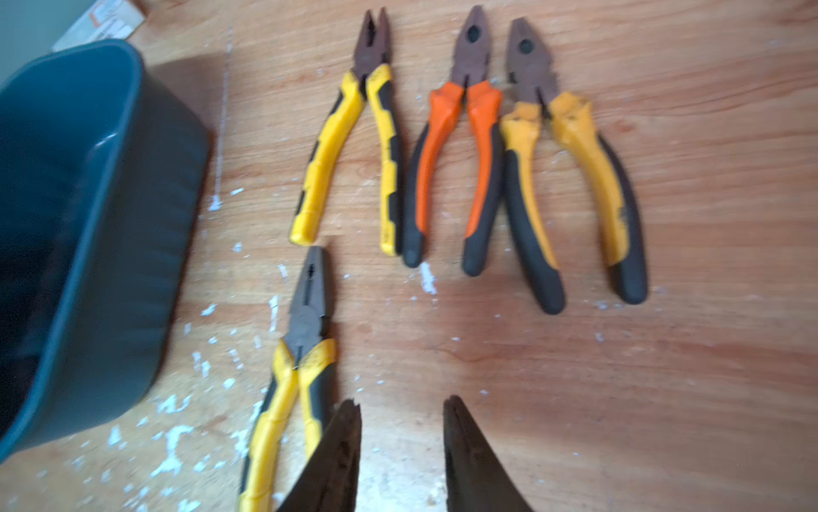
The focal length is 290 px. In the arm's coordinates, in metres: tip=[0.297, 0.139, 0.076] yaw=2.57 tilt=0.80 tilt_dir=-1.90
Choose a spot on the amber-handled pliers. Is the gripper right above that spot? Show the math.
Amber-handled pliers: at (532, 75)
Going straight down, the gripper lands at: (431, 388)
Gap right in the image ≈ 0.067 m
Gap up in the image ≈ 0.162 m
Image right, in the arm's axes = (cos(yaw), sin(yaw)) = (cos(2.57), sin(2.57)) = (-0.841, 0.541)
Image up, in the arm's axes = (-sin(yaw), cos(yaw)) = (-0.541, -0.841)
Move = gap right × image right + gap up × image up = 0.067 × (-0.841, 0.541) + 0.162 × (-0.541, -0.841) = (-0.144, -0.100) m
Goal = tip + move = (0.297, 0.139) + (-0.144, -0.100) = (0.153, 0.039) m
Length of the move = √((-0.144)² + (-0.100)²) = 0.175 m
Lined up (within 0.02 m)? 0.175 ≥ 0.02, so no
